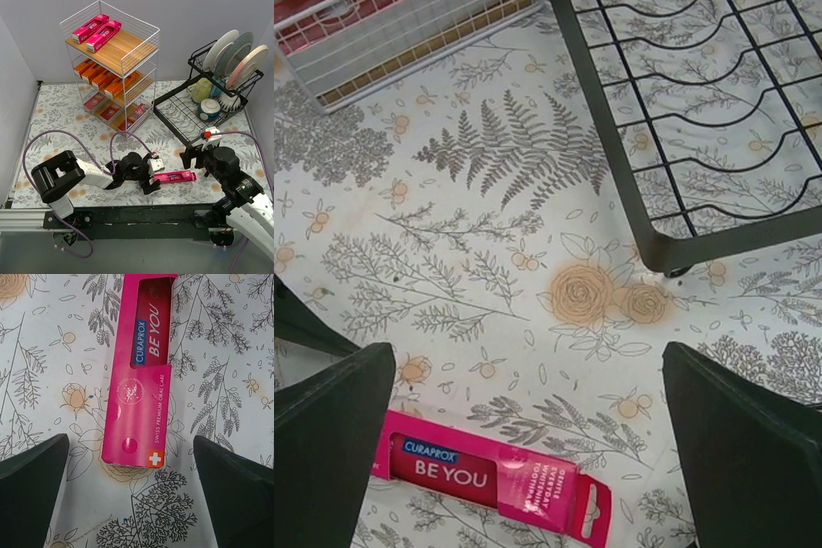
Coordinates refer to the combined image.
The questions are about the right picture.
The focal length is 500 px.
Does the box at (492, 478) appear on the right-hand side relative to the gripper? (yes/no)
no
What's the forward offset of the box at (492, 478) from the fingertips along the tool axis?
approx. 1.5 centimetres
